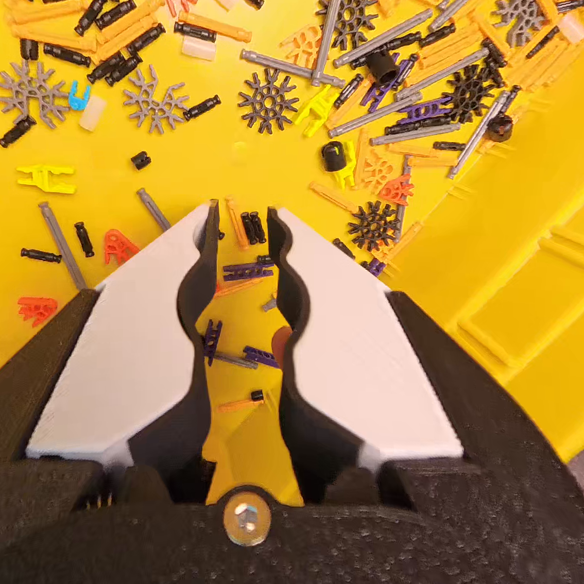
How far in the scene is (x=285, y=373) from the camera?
0.079m

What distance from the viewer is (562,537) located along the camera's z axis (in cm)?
6.2

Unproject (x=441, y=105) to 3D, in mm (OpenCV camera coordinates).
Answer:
(60, -78, 172)

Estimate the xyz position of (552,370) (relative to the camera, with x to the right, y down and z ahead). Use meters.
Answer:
(0.080, 0.023, 0.144)

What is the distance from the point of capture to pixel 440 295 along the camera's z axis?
0.180 m

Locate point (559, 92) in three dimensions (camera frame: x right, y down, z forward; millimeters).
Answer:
(109, -84, 178)

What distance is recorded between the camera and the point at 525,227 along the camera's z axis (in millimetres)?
166

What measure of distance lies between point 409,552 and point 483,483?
18 mm

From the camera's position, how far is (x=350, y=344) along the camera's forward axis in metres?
0.086

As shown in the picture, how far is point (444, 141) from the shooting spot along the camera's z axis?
0.182 meters

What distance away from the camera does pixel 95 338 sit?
0.080m

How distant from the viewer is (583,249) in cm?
15.0

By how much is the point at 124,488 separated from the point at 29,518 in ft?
0.040

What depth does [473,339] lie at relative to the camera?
0.165 m
